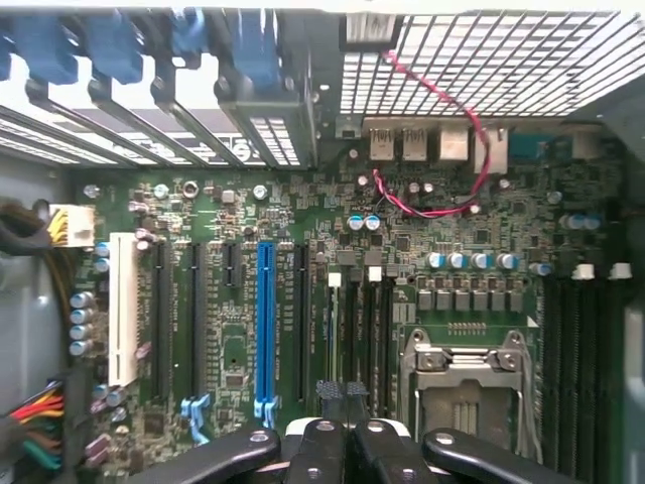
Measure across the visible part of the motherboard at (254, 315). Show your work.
Real span: about 27.7 cm
Edge pixels: (74, 323), (552, 304)
Apparent span = sqrt((552 - 74)^2 + (323 - 304)^2) = 478 px
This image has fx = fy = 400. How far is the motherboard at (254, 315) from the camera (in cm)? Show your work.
Distance from the camera = focal length * real span / apparent span = 400 * 27.7 / 478 = 23.2 cm
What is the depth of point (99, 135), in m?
0.167
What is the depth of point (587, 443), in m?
0.228
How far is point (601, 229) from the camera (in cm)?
23.0
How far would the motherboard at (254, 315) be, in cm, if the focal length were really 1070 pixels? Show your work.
Distance from the camera = focal length * real span / apparent span = 1070 * 27.7 / 478 = 62.0 cm
